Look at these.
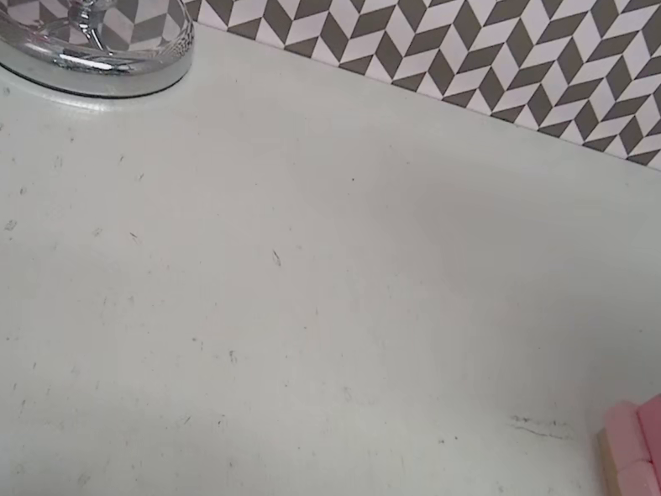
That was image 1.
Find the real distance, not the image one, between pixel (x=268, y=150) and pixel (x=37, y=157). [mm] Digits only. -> 143
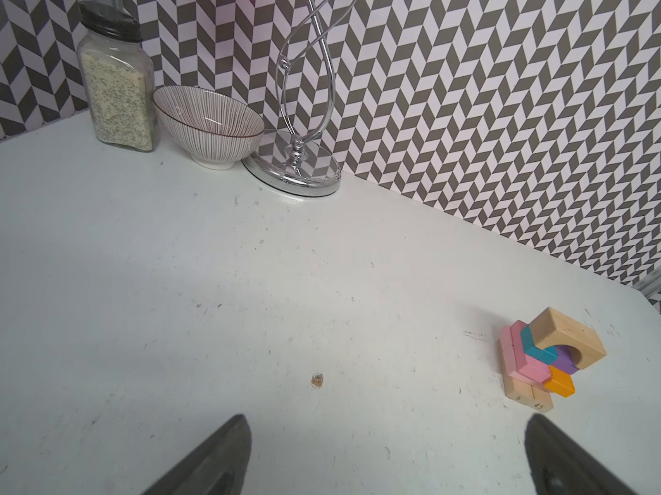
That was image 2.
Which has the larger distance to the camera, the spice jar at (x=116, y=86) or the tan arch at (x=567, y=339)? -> spice jar
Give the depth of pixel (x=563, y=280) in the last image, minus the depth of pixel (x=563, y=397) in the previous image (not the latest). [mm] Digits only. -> 165
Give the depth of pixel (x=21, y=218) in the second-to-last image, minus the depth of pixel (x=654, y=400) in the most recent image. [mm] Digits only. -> -67
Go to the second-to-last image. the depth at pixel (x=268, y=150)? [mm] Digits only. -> 363
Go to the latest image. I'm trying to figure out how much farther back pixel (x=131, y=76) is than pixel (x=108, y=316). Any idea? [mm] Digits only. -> 104
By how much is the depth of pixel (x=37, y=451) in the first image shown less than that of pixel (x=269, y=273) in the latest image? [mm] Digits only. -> 114
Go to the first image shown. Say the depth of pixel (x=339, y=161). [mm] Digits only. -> 386
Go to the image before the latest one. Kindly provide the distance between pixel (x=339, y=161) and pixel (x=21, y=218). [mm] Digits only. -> 209
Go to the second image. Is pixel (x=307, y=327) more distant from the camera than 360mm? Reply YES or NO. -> NO
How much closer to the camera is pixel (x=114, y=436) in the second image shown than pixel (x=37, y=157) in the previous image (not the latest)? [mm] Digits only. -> 96
